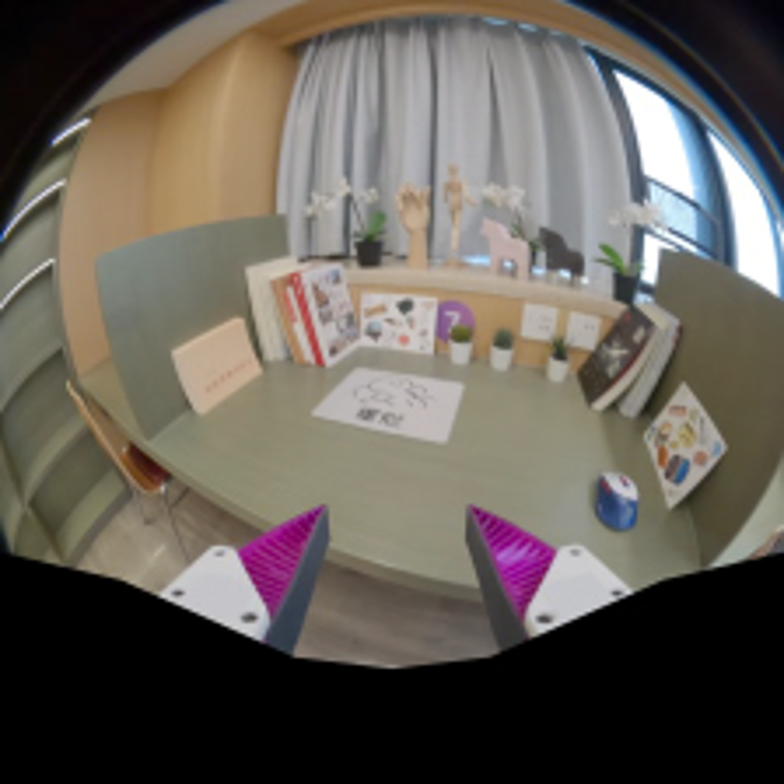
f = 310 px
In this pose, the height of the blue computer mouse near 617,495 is 0.040 m.
